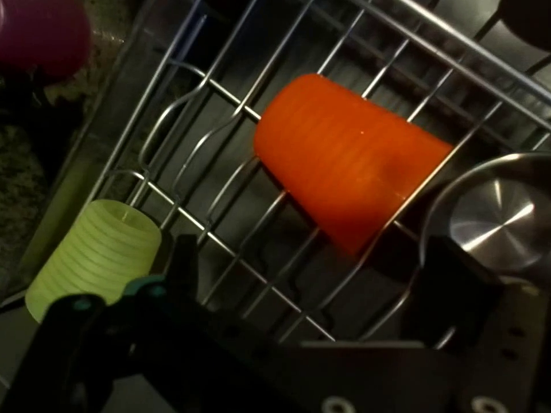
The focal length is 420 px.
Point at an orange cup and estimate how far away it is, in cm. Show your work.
Location: (350, 158)
Edge pixels: (295, 199), (378, 106)
Apparent size = √((378 - 295)² + (199 - 106)²) = 125 px
Actual size ≈ 6.3 cm
Depth = focal length · actual size / apparent size = 420 · 6.3 / 125 = 21.2 cm
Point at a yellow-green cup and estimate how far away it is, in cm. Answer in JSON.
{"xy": [103, 256], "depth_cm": 28.0}
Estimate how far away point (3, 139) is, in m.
0.432
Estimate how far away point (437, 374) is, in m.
0.087
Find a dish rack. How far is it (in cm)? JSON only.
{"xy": [327, 283], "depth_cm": 29.9}
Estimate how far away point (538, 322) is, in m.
0.098
